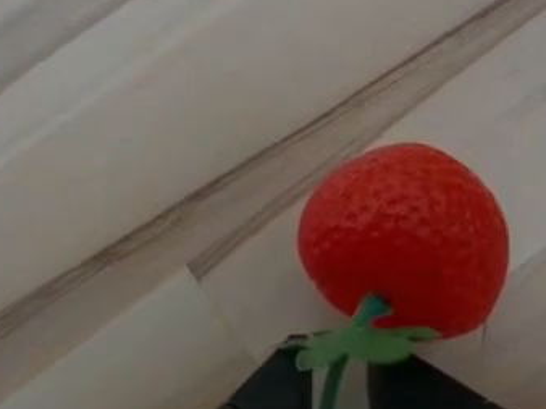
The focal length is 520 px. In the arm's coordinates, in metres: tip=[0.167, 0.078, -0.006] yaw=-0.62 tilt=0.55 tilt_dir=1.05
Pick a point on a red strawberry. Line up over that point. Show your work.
Red strawberry: at (404, 238)
Going straight down, the gripper lands at: (339, 366)
Error right in the picture ≈ 0.011 m
Error up in the picture ≈ 0.020 m
Picture right, in the arm's axes = (cos(yaw), sin(yaw)) = (cos(-0.62), sin(-0.62)) = (0.814, -0.581)
Picture up, in the arm's axes = (-sin(yaw), cos(yaw)) = (0.581, 0.814)
Move = error right × picture right + error up × picture up = 0.011 × (0.814, -0.581) + 0.020 × (0.581, 0.814) = (0.021, 0.010) m
Goal = tip + move = (0.167, 0.078) + (0.021, 0.010) = (0.188, 0.088) m
Length of the move = √(0.021² + 0.010²) = 0.023 m
Already lined up (within 0.02 m)? 0.023 ≥ 0.02, so no
